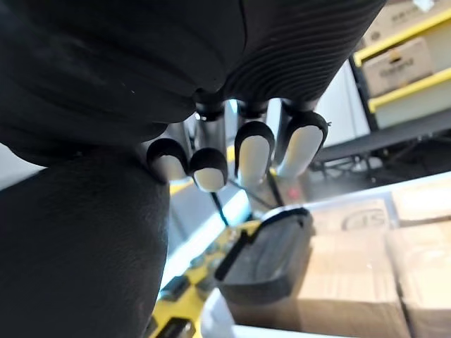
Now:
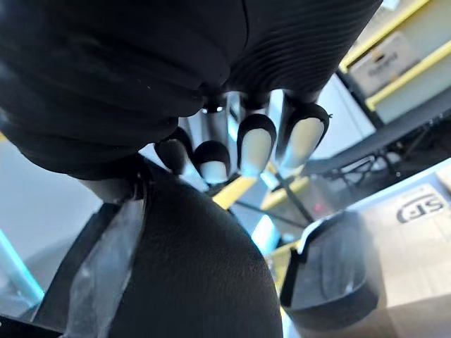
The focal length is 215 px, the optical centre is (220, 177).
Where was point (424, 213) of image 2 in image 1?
[366, 225]
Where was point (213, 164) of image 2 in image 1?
moved
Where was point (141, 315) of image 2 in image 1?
out of view
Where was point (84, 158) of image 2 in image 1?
on the gripper
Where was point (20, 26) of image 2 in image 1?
on the gripper
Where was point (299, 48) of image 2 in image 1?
on the gripper
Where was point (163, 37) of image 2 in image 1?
on the gripper
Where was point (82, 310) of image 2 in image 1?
out of view
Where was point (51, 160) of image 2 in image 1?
on the gripper
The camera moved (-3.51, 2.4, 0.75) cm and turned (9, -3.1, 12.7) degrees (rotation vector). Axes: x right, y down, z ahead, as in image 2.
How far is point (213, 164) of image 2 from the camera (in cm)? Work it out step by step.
Same point in image 1: it moved, so can't triangulate
Estimated depth ≈ 10.6 cm
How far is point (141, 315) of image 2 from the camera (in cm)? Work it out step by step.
Same point in image 1: out of view, so can't triangulate
Estimated depth ≈ 6.5 cm
